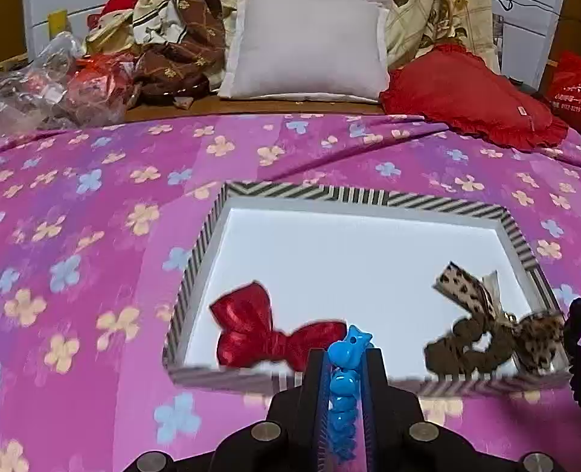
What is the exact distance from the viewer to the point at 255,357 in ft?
0.85

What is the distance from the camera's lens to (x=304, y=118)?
2.116 feet

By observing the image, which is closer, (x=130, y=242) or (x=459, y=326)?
(x=459, y=326)

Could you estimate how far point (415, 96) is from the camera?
729 millimetres

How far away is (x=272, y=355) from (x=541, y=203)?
46.5 cm

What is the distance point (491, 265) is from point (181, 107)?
716 millimetres

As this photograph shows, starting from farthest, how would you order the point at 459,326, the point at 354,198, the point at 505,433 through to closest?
the point at 354,198
the point at 459,326
the point at 505,433

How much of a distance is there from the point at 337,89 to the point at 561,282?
649 millimetres

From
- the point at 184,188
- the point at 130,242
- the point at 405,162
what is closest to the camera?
the point at 130,242

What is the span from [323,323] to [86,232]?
0.30 metres

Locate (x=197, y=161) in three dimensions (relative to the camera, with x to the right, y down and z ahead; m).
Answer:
(-0.135, -0.107, 0.514)

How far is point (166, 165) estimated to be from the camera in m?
0.51

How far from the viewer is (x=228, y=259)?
0.36 meters

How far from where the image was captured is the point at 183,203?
0.41 meters

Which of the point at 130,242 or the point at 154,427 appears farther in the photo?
the point at 130,242

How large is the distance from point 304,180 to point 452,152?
0.920 ft

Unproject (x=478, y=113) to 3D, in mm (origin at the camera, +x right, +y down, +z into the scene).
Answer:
(365, -255, 647)

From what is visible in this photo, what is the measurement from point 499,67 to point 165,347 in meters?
1.29

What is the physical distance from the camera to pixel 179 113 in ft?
2.52

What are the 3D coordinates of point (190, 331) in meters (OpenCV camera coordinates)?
(-0.083, 0.076, 0.289)

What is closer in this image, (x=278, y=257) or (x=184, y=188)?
(x=278, y=257)

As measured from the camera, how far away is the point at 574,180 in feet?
1.78

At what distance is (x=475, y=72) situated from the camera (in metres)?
0.71
